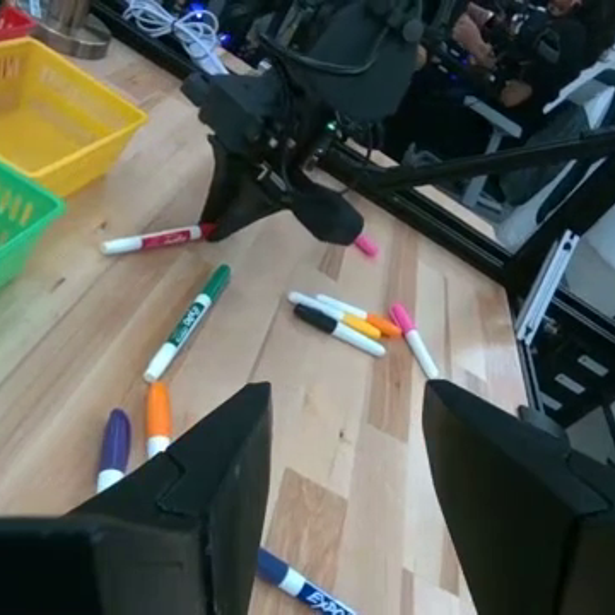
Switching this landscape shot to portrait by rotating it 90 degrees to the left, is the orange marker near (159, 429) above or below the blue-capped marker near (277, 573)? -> below
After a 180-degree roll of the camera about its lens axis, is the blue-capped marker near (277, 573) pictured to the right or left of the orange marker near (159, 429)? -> left
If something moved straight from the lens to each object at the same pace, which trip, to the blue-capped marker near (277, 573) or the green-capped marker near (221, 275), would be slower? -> the green-capped marker
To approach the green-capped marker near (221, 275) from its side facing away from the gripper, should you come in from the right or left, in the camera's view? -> left
